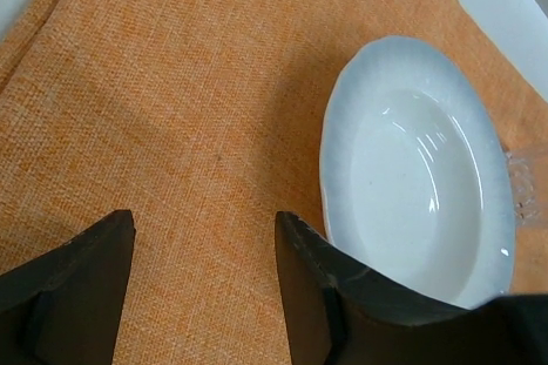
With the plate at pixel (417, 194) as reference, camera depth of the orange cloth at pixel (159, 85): closer.
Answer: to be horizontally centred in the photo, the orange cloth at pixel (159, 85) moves right.
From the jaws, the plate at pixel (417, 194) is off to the right as seen in the photo.
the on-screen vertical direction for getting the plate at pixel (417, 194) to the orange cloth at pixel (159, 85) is up
